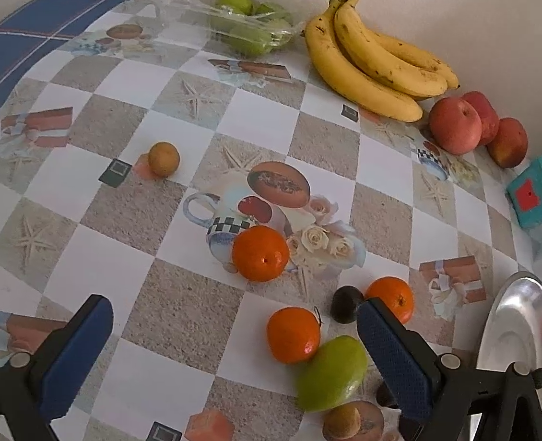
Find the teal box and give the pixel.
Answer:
(537, 197)

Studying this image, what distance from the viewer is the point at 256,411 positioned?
0.164 meters

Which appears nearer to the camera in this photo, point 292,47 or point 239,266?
point 239,266

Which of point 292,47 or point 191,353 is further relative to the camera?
point 292,47

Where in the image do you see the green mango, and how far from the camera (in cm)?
(331, 372), 15.7 cm

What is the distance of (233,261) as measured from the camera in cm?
19.1

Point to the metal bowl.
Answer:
(515, 334)

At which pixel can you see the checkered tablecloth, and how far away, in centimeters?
(112, 257), 18.4 centimeters

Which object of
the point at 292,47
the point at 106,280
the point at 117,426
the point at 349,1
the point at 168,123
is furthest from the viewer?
the point at 292,47

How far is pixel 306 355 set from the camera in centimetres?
16.3

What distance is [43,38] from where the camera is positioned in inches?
10.46

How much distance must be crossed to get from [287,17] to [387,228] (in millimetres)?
267

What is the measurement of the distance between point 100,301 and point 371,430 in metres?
0.208

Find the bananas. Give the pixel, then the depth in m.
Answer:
[371, 65], 0.279 m

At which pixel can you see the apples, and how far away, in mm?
(455, 125), 290 mm

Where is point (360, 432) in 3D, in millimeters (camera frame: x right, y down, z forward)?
(72, 156, 171)

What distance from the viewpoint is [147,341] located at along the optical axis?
6.57 inches

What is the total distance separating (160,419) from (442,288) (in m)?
0.254

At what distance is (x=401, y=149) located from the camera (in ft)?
0.977

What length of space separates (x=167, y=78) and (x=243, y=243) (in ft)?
0.641

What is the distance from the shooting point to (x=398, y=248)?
0.801ft

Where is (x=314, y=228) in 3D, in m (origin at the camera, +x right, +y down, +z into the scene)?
(0.035, 0.006, 0.232)

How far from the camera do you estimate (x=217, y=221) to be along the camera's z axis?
0.216m
